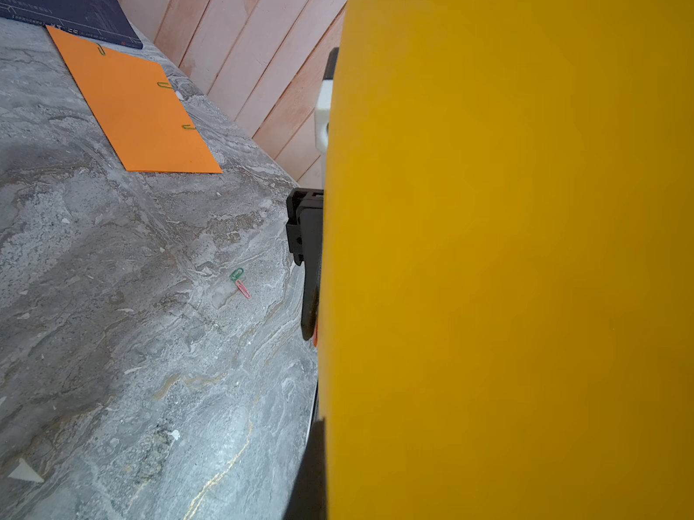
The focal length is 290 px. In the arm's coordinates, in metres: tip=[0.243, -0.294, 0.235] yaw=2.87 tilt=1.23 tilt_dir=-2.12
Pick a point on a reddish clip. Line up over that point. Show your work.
Reddish clip: at (244, 289)
Going straight down, the gripper lands at: (158, 476)
Gap right in the image ≈ 0.041 m
Gap up in the image ≈ 0.187 m
Image right, in the arm's axes = (cos(yaw), sin(yaw)) = (cos(2.87), sin(2.87)) = (-0.963, 0.268)
Image up, in the arm's axes = (-sin(yaw), cos(yaw)) = (-0.268, -0.963)
Move = gap right * image right + gap up * image up = 0.041 * (-0.963, 0.268) + 0.187 * (-0.268, -0.963) = (-0.090, -0.169) m
Goal = tip + move = (0.243, -0.294) + (-0.090, -0.169) = (0.153, -0.463) m
Length of the move = sqrt((-0.090)^2 + (-0.169)^2) = 0.191 m
Lined up to begin with (within 0.02 m)? 0.191 >= 0.02, so no
